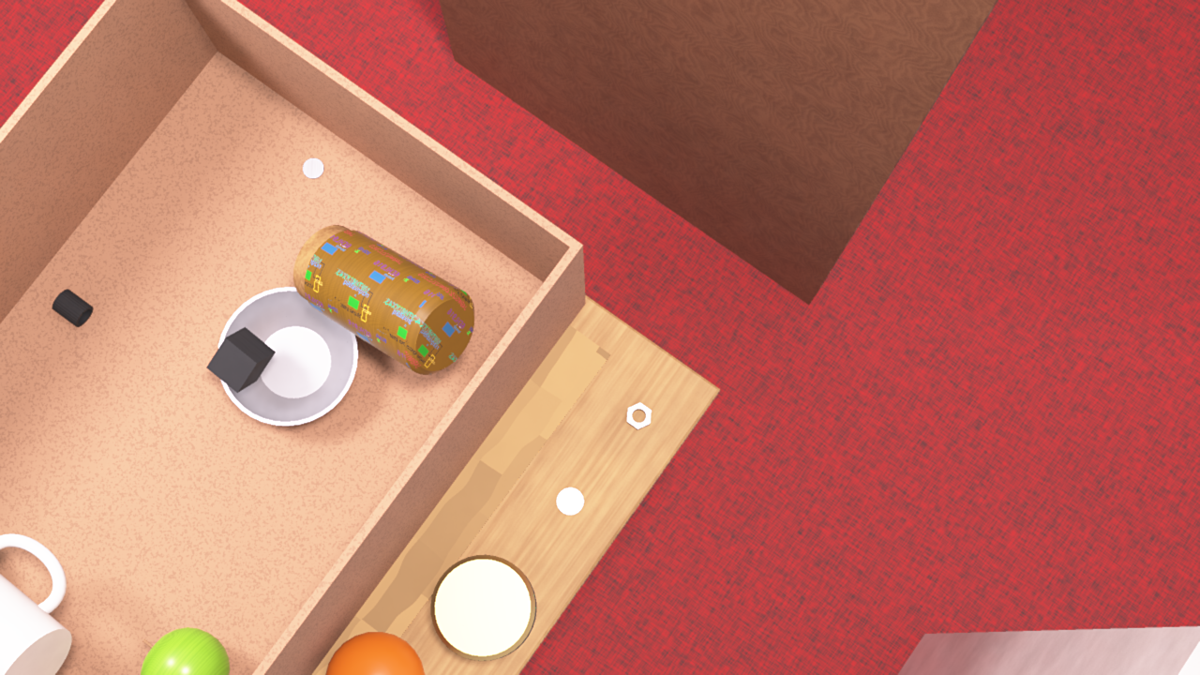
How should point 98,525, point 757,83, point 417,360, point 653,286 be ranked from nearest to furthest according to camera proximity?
point 417,360 < point 98,525 < point 757,83 < point 653,286

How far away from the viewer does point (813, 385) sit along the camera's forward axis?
217.5 centimetres

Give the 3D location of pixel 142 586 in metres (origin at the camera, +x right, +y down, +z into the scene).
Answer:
(-0.380, 0.206, 1.425)

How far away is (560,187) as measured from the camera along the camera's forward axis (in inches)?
87.42

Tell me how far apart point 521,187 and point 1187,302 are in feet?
2.83

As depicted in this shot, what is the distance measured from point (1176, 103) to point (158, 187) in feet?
4.50

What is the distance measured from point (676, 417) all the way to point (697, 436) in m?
0.72

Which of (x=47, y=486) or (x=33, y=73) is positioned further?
(x=33, y=73)

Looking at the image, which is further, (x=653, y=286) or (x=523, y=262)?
(x=653, y=286)

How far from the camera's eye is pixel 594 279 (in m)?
2.20

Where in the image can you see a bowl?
[297, 361]

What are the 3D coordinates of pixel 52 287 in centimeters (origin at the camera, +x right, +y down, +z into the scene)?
(-46.8, -4.3, 146.9)

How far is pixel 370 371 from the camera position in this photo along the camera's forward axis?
145.6cm

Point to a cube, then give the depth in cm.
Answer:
(240, 359), 138.7 cm

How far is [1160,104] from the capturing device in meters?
2.24

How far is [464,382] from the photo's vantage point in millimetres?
1454

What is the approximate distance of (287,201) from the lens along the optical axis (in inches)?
58.35

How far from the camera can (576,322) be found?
1.47 m

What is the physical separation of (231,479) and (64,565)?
15.4 cm
